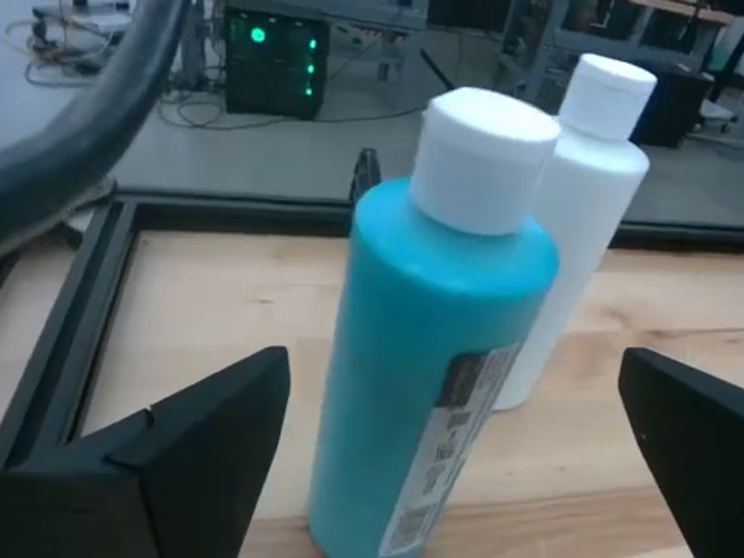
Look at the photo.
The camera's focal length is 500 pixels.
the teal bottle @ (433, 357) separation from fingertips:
0.008 m
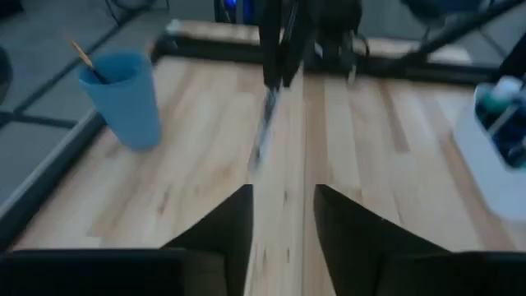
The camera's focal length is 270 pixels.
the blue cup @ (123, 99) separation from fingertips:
0.284 m
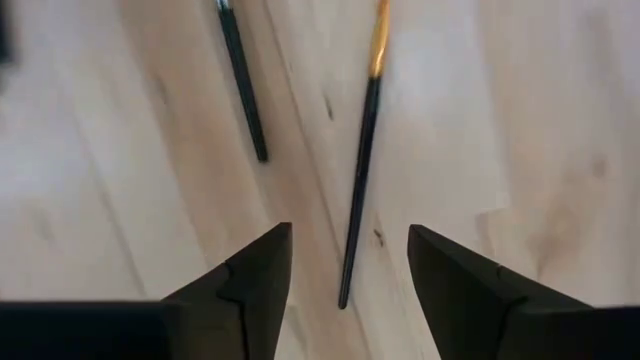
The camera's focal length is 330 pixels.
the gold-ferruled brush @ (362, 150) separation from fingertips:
0.073 m
